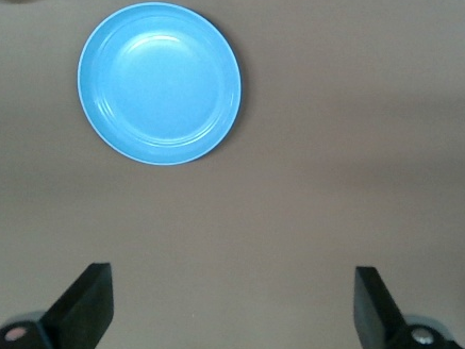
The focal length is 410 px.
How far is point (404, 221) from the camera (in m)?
0.551
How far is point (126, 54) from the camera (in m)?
0.501
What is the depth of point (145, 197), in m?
0.551
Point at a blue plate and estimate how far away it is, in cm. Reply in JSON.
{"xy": [159, 76], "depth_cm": 50.6}
